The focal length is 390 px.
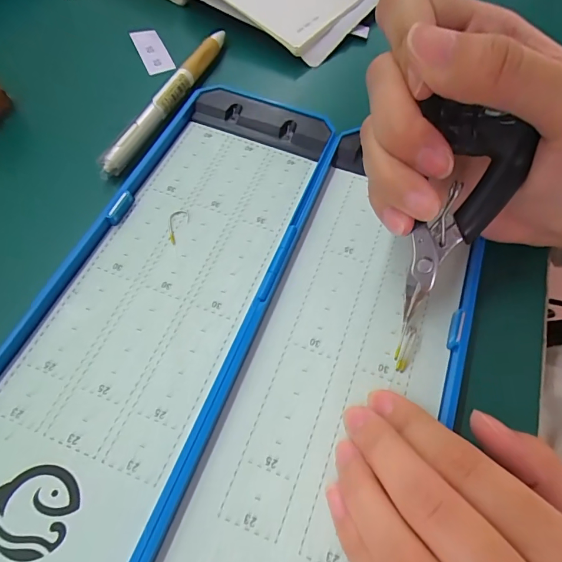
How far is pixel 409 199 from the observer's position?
140 mm

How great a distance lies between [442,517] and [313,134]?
19.1 centimetres

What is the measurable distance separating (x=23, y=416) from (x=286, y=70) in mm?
258

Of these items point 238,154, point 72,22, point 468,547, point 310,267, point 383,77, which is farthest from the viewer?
point 72,22

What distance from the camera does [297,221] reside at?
19.3 centimetres

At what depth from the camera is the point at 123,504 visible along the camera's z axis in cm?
13.8

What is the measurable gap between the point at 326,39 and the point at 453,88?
18.9cm

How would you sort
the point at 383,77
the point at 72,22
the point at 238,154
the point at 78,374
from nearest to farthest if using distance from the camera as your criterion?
1. the point at 383,77
2. the point at 78,374
3. the point at 238,154
4. the point at 72,22

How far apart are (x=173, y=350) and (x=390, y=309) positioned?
0.098 meters

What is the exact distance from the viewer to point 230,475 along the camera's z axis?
14.5cm

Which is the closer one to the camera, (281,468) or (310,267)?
(281,468)

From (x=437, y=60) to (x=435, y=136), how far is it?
24mm

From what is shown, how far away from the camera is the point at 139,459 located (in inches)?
5.76

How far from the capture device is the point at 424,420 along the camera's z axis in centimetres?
13.7

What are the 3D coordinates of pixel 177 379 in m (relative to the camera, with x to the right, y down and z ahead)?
(-0.043, 0.041, 0.160)

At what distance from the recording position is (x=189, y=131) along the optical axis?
0.748ft

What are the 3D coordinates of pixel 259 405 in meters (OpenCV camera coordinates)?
(-0.009, 0.050, 0.157)

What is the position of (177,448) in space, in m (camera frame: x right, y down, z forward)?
(-0.040, 0.064, 0.148)

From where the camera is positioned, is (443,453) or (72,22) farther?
(72,22)

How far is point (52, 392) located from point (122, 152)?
0.419 feet

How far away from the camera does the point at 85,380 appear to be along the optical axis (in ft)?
0.521

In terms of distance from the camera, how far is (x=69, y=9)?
0.306m

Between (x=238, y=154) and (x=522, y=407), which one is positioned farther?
(x=238, y=154)
